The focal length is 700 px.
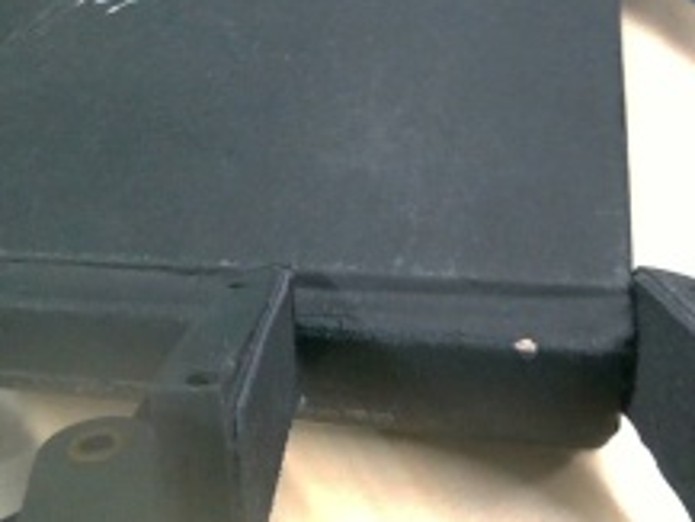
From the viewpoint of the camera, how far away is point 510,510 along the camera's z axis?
12.2 cm

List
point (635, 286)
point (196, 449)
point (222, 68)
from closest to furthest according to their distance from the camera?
point (196, 449), point (635, 286), point (222, 68)

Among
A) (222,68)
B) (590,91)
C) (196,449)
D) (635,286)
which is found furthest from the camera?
(222,68)

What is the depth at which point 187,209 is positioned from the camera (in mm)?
104

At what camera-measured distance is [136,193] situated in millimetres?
107

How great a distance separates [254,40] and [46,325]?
0.064m

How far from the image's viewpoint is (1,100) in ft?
0.438

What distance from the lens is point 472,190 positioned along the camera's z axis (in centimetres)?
9.8

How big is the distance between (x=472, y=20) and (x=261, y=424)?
8.4 cm

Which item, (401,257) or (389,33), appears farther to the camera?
(389,33)

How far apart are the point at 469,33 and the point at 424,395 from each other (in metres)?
0.064

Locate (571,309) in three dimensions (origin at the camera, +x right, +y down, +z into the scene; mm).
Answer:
(29, 6, 87)

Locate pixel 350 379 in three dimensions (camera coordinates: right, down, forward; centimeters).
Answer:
(0.1, 1.6, 9.5)

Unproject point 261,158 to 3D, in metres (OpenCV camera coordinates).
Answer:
(-0.013, -0.016, 0.108)

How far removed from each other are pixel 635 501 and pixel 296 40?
0.338ft

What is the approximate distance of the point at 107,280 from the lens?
0.100 m

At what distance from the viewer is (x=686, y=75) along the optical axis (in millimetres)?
166

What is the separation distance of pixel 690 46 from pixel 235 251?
0.446 ft

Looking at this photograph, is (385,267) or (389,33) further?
(389,33)

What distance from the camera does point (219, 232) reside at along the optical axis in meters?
0.100

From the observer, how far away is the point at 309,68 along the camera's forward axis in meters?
0.123

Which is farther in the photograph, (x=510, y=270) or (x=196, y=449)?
(x=510, y=270)

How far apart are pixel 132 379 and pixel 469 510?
0.063m
